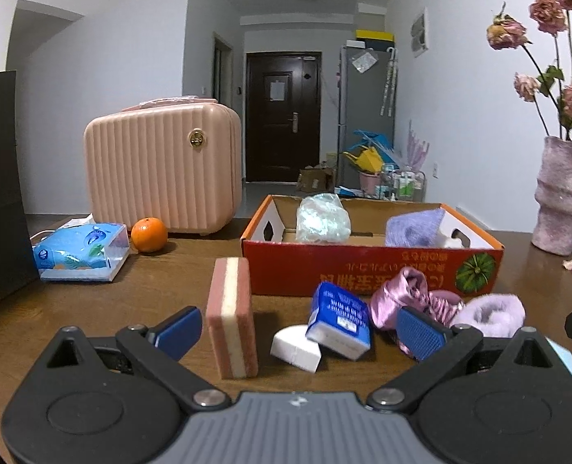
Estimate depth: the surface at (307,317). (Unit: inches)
Estimated at 12.6 in.
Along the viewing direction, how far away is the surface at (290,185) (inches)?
Roughly 184.6 in from the viewpoint.
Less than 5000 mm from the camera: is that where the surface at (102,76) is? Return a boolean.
true
